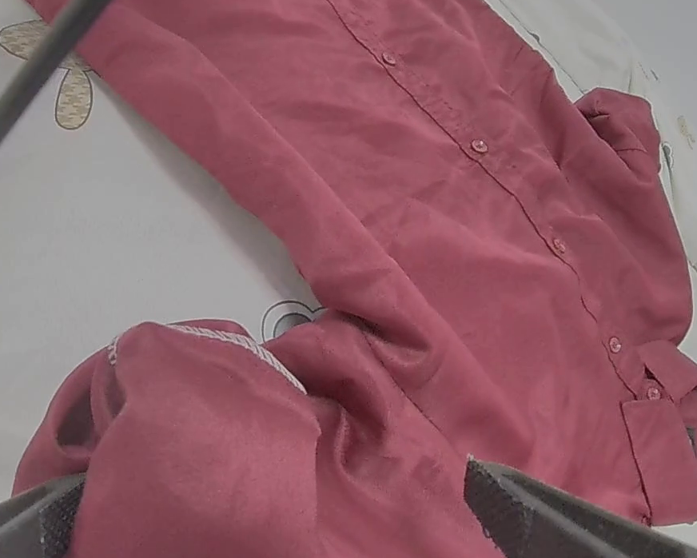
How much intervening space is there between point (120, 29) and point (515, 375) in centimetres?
25.2

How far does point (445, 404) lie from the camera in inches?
5.97

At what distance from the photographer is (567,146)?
14.14 inches

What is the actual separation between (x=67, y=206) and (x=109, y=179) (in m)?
0.021

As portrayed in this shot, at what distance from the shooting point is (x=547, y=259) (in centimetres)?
26.2

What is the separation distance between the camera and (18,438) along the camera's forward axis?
3.84 inches

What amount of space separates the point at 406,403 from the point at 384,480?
0.086 feet

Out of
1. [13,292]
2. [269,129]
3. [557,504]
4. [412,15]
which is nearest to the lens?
[557,504]

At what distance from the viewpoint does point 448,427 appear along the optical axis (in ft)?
0.501

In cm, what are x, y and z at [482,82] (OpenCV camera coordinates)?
(11.5, -16.0, 32.2)

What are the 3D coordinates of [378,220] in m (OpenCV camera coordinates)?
(0.015, -0.029, 0.205)

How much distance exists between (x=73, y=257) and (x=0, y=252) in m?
0.027

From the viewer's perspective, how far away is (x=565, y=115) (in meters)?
0.365

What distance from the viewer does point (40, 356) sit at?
110 mm

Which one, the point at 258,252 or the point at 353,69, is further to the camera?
the point at 353,69

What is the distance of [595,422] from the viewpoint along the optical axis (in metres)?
0.246

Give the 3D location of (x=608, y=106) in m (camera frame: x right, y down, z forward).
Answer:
(0.273, -0.173, 0.380)

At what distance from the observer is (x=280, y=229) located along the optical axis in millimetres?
142

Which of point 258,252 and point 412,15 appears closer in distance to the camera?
point 258,252

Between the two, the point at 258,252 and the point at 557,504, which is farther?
the point at 258,252

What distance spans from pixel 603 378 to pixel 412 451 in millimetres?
206

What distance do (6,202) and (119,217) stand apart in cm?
4.4

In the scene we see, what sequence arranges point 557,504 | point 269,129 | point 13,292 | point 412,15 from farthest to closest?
point 412,15
point 269,129
point 13,292
point 557,504
